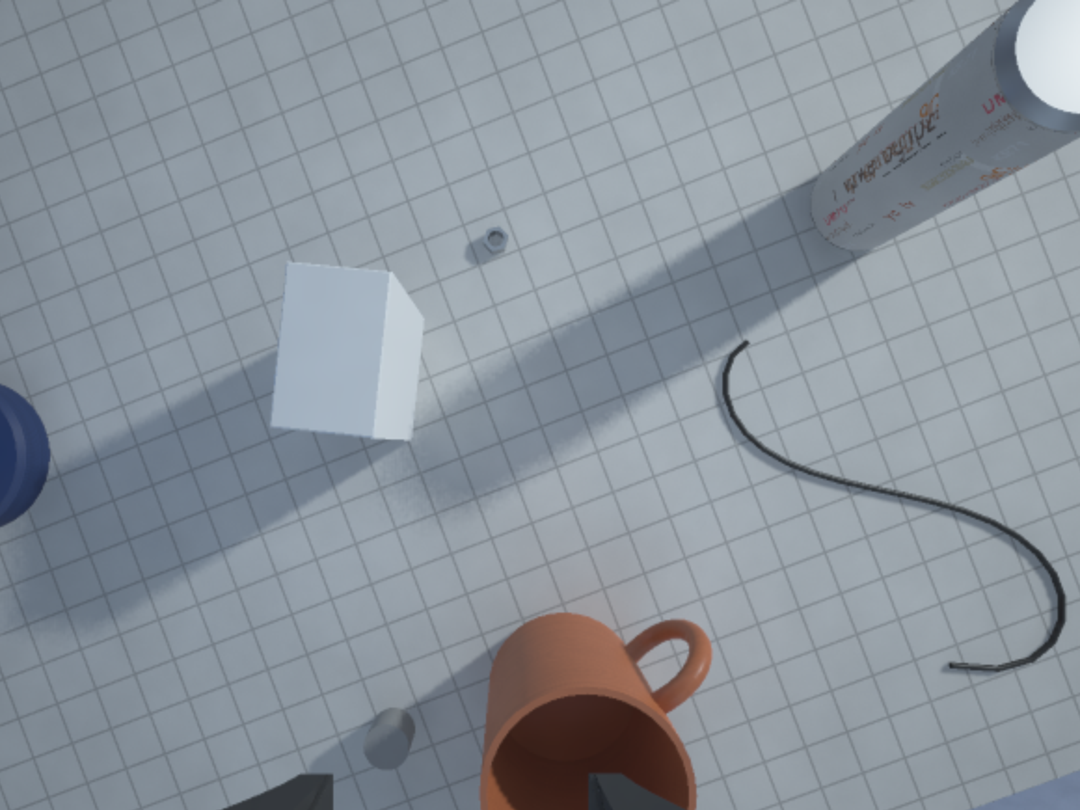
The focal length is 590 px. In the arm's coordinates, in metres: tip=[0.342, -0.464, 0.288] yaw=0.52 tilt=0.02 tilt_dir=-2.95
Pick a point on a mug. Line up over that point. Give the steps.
Mug: pixel (578, 736)
Going straight down, the gripper lands at: (490, 588)
Error right in the image ≈ 0.050 m
Error up in the image ≈ -0.084 m
Image right, in the arm's axes = (cos(yaw), sin(yaw)) = (cos(0.52), sin(0.52)) = (0.868, 0.497)
Image up, in the arm's axes = (-sin(yaw), cos(yaw)) = (-0.497, 0.868)
Move = error right × image right + error up × image up = 0.050 × (0.868, 0.497) + (-0.084) × (-0.497, 0.868) = (0.085, -0.048) m
Target = tip + move = (0.342, -0.464) + (0.085, -0.048) = (0.427, -0.512) m
Distance to move = √(0.085² + (-0.048)²) = 0.098 m
Already lined up (within 0.02 m)? 0.098 ≥ 0.02, so no
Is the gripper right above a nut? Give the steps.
Nut: pixel (496, 248)
Going straight down, the gripper lands at: (490, 588)
Error right in the image ≈ 0.005 m
Error up in the image ≈ 0.193 m
Image right, in the arm's axes = (cos(yaw), sin(yaw)) = (cos(0.52), sin(0.52)) = (0.868, 0.497)
Image up, in the arm's axes = (-sin(yaw), cos(yaw)) = (-0.497, 0.868)
Move = error right × image right + error up × image up = 0.005 × (0.868, 0.497) + 0.193 × (-0.497, 0.868) = (-0.092, 0.170) m
Target = tip + move = (0.342, -0.464) + (-0.092, 0.170) = (0.250, -0.294) m
Distance to move = √((-0.092)² + 0.170²) = 0.193 m
Lined up (within 0.02 m)? 0.193 ≥ 0.02, so no
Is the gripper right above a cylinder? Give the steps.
Cylinder: pixel (390, 740)
Going straight down, the gripper lands at: (490, 588)
Error right in the image ≈ -0.054 m
Error up in the image ≈ -0.078 m
Image right, in the arm's axes = (cos(yaw), sin(yaw)) = (cos(0.52), sin(0.52)) = (0.868, 0.497)
Image up, in the arm's axes = (-sin(yaw), cos(yaw)) = (-0.497, 0.868)
Move = error right × image right + error up × image up = -0.054 × (0.868, 0.497) + (-0.078) × (-0.497, 0.868) = (-0.008, -0.095) m
Target = tip + move = (0.342, -0.464) + (-0.008, -0.095) = (0.334, -0.559) m
Distance to move = √((-0.008)² + (-0.095)²) = 0.095 m
Lined up (within 0.02 m)? 0.095 ≥ 0.02, so no
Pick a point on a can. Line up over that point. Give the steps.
Can: pixel (965, 127)
Going straight down, the gripper lands at: (490, 588)
Error right in the image ≈ 0.186 m
Error up in the image ≈ 0.202 m
Image right, in the arm's axes = (cos(yaw), sin(yaw)) = (cos(0.52), sin(0.52)) = (0.868, 0.497)
Image up, in the arm's axes = (-sin(yaw), cos(yaw)) = (-0.497, 0.868)
Move = error right × image right + error up × image up = 0.186 × (0.868, 0.497) + 0.202 × (-0.497, 0.868) = (0.061, 0.268) m
Target = tip + move = (0.342, -0.464) + (0.061, 0.268) = (0.403, -0.196) m
Distance to move = √(0.061² + 0.268²) = 0.275 m
Already lined up (within 0.02 m)? 0.275 ≥ 0.02, so no
